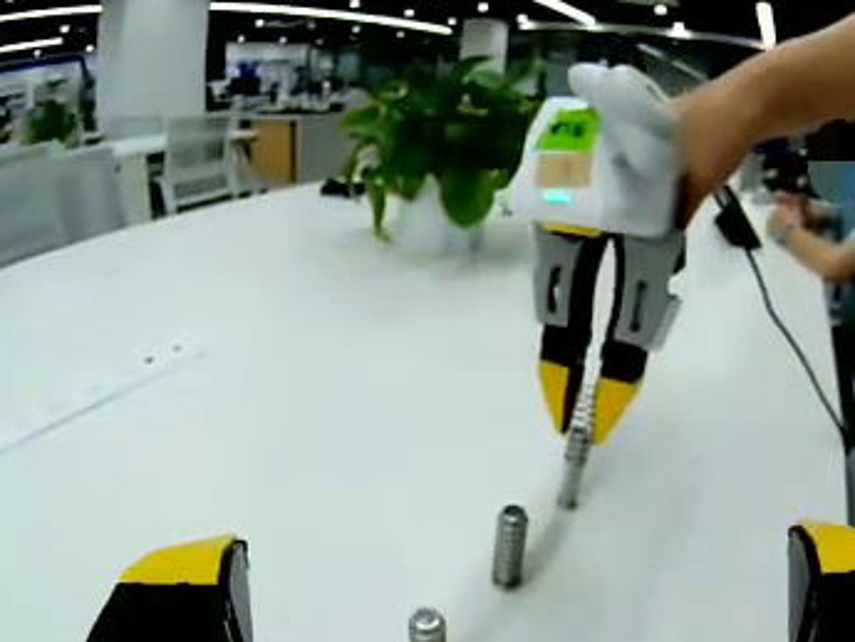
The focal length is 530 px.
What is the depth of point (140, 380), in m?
0.404
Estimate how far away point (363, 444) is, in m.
0.372
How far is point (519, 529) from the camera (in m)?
0.242
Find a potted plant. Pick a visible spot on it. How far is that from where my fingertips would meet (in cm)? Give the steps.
Where the fingertips would meet: at (524, 543), depth: about 11.6 cm
Potted plant: at (434, 140), depth: about 69.0 cm
Ahead = object depth - fingertip depth = 69.0 - 11.6 = 57.4 cm
Right of the fingertips: about -10.5 cm
Down from the fingertips: about -27.4 cm
Total distance = sqrt(ahead^2 + right^2 + down^2) = sqrt(57.4^2 + (-10.5)^2 + (-27.4)^2) = 64.5 cm
